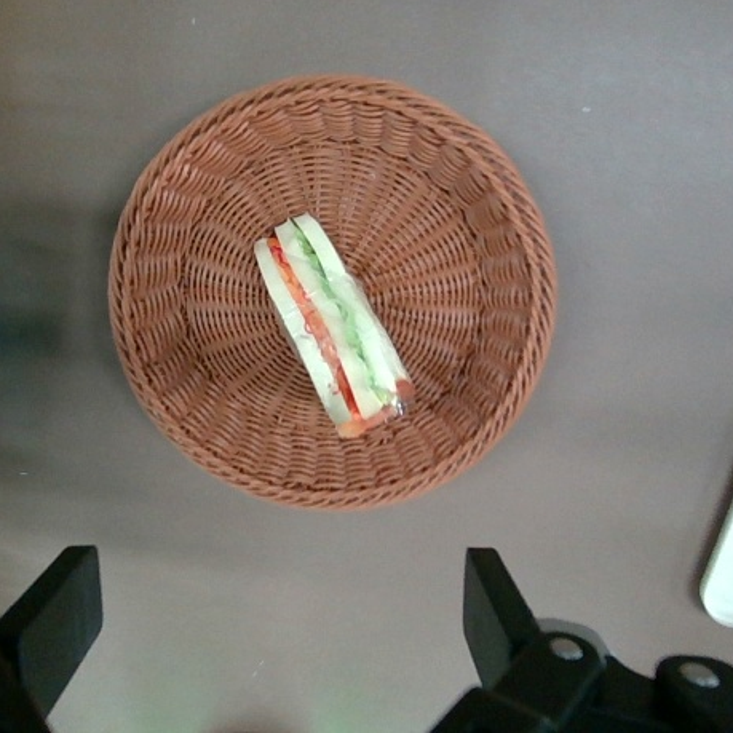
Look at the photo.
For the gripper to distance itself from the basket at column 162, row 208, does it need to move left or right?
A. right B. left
A
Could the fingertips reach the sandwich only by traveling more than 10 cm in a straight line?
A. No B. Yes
B
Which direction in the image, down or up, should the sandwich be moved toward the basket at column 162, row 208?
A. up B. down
A
